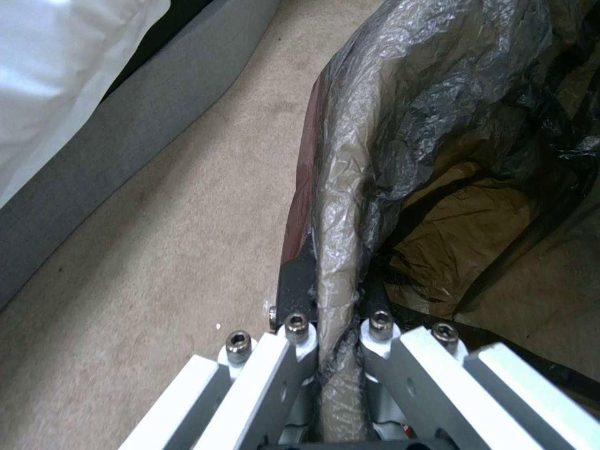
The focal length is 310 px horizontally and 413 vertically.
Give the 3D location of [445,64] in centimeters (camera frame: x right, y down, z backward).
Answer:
(6.1, -5.0, -12.4)

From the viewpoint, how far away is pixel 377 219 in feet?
0.40

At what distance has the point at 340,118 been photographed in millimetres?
118

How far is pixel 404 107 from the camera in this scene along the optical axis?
0.403ft

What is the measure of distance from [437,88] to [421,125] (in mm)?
13

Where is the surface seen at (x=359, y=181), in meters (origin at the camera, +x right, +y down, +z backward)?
(0.022, -0.013, -0.111)

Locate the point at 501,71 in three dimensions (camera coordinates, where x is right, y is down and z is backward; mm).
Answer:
(87, -50, -129)

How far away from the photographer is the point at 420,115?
4.98 inches

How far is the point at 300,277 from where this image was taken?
0.387ft

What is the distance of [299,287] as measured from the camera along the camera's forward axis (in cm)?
11.5

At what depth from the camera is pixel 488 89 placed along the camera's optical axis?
130 mm

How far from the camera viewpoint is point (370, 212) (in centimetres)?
11.9

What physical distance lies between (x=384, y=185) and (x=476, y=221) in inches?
4.73

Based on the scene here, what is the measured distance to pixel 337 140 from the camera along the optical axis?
0.12 meters
